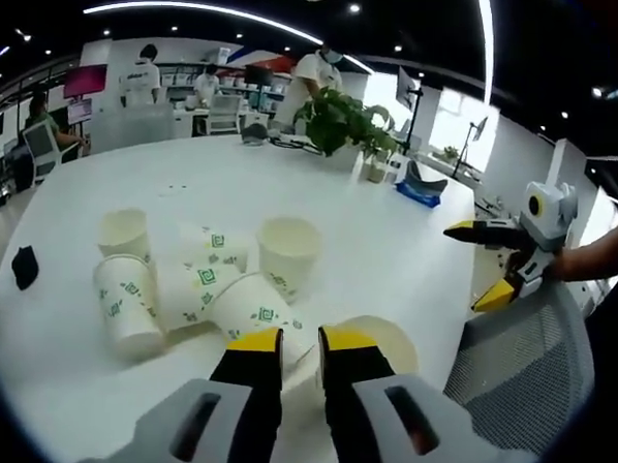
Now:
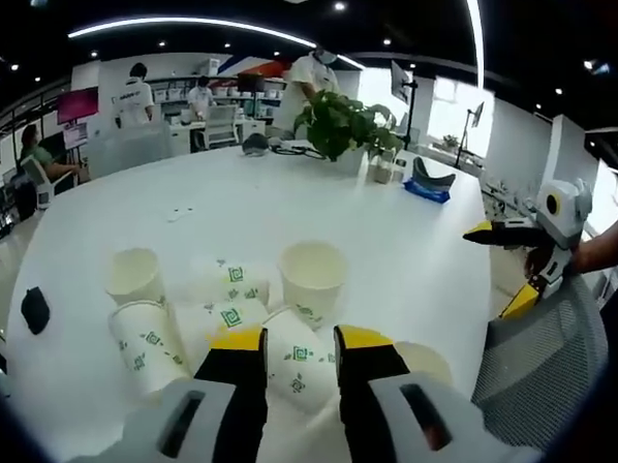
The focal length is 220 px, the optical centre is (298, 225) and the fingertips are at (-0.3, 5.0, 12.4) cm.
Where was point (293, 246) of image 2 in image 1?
[273, 219]
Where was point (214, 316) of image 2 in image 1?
[191, 273]
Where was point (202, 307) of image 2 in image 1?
[181, 264]
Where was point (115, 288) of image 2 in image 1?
[103, 241]
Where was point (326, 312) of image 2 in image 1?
[300, 286]
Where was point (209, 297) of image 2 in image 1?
[190, 258]
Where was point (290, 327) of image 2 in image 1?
[260, 290]
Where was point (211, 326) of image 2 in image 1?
[187, 282]
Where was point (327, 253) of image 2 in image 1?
[304, 229]
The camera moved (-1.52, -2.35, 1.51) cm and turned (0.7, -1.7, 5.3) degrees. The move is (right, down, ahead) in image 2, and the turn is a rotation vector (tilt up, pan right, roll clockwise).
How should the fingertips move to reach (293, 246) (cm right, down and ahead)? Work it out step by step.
Match in image 1: (273, 219)
Lens distortion: small
Corrected for the turn = (273, 219) rotated by (-0.7, 1.7, -5.3) degrees = (279, 224)
Shift in y = 224 − 246 = -22 px
Pixels from centre = 224 − 225 = -1 px
Depth = (focal length × move down − pixels from centre × move ahead) / shift = (220 × (-2.35) − (-1) × 1.51) / (-22) = (-517 − (-1.51)) / (-22) = -515.49 / (-22) = 23.4 cm
Right of the camera = (x − centre x) × depth / focal length = (293 − 298) × 23.4 / 220 = -0.5 cm
Down from the camera = (y − centre y) × depth / focal length = (246 − 225) × 23.4 / 220 = 2.2 cm
Offset = (right, down, depth) − fingertips = (-0.5, 2.2, 23.4) − (-0.3, 5.0, 12.4) = (-0.2, -2.8, 11.0) cm
Between the fingers? no
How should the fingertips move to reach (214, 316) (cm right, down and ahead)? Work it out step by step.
Match in image 1: (191, 273)
Lens distortion: too large to triangulate
Estimated depth ≈ 16.5 cm
Right of the camera ≈ -7.1 cm
Down from the camera ≈ 7.8 cm
Offset = (right, down, depth) − fingertips = (-7.1, 7.8, 16.5) − (-0.3, 5.0, 12.4) = (-6.8, 2.8, 4.1) cm
Between the fingers? no
